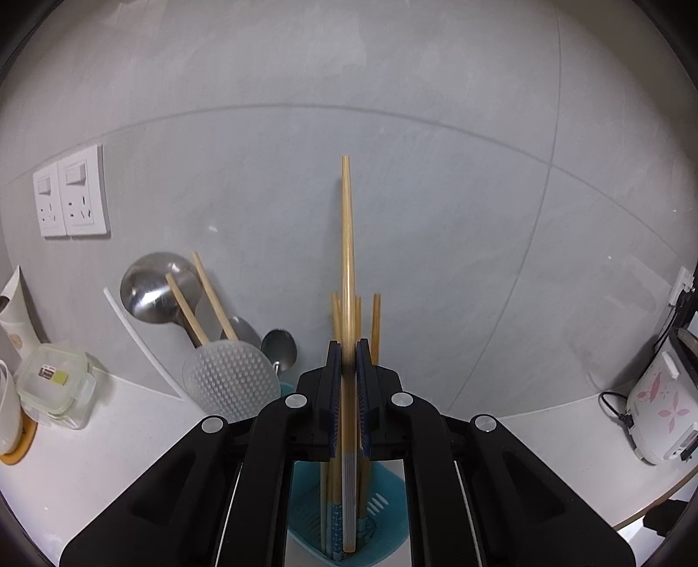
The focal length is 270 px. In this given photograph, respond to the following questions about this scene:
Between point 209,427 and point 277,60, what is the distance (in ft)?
0.66

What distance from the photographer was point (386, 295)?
21.8 centimetres

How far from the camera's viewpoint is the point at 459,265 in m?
0.20

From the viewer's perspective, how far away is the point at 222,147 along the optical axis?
156mm

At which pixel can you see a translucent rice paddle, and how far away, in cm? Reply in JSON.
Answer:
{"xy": [231, 380], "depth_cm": 15.8}

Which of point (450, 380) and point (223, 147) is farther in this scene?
point (450, 380)

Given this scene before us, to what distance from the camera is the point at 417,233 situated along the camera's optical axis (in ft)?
0.62

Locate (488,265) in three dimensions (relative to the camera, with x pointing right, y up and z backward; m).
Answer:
(0.119, 0.018, -0.202)

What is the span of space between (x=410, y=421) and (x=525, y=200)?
0.19 metres

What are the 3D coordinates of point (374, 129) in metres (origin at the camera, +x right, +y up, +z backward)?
(0.019, 0.102, -0.154)

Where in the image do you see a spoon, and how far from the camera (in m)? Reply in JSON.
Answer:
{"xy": [279, 349], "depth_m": 0.206}

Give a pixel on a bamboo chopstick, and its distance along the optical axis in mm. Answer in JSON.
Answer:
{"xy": [347, 262], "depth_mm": 143}

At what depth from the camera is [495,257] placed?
19.8cm

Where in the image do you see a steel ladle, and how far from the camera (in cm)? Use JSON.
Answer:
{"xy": [153, 288], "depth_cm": 14.5}

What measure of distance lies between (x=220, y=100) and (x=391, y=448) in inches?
8.50

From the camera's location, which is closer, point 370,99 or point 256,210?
point 370,99

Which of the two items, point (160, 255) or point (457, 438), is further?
point (160, 255)

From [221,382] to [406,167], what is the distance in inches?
7.44

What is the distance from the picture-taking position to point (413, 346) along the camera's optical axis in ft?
0.81

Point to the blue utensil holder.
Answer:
(306, 515)

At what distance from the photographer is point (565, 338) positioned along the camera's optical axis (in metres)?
0.25

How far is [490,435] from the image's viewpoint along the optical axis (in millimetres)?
62
